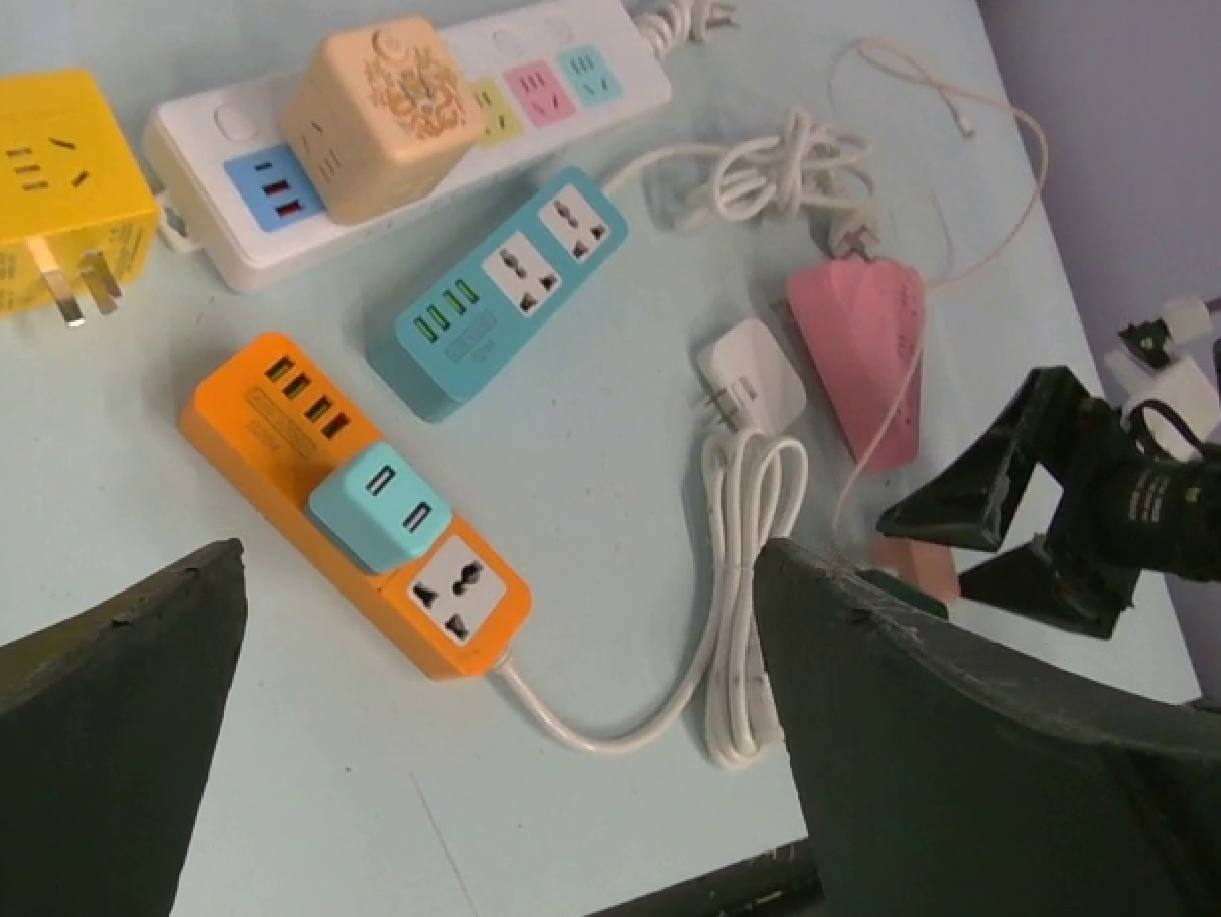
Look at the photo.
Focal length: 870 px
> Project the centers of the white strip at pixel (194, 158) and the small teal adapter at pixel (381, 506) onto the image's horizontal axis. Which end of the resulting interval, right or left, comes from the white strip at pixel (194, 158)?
left
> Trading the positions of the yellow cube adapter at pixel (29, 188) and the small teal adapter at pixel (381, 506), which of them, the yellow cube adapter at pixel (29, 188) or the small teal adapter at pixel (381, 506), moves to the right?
the yellow cube adapter
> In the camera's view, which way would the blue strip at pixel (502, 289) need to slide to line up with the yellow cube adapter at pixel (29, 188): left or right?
left
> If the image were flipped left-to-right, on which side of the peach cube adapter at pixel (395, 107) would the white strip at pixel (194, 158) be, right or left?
right
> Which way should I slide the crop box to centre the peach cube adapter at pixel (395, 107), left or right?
left
